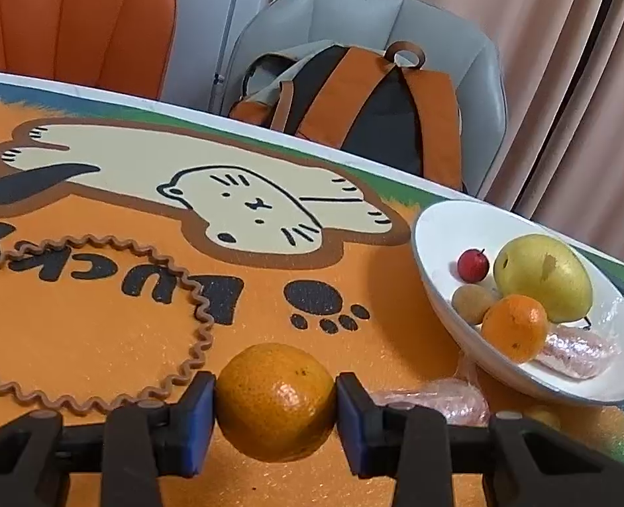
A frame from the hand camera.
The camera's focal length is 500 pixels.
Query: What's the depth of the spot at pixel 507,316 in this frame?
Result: 10.7 inches from the camera.
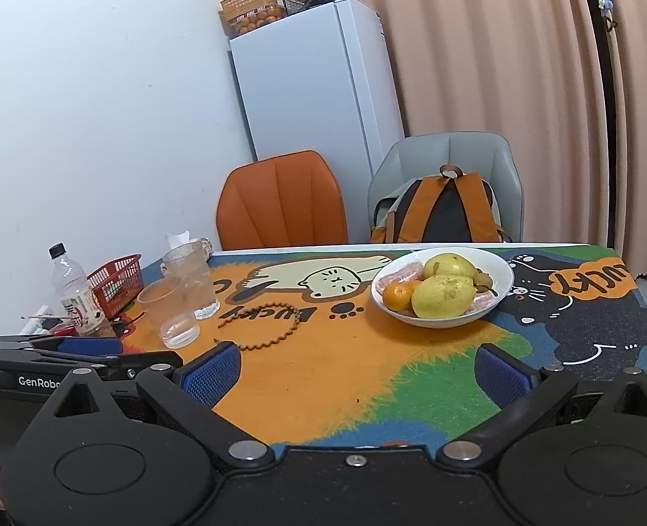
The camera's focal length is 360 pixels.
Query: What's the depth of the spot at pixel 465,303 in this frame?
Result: 16.2 inches from the camera.
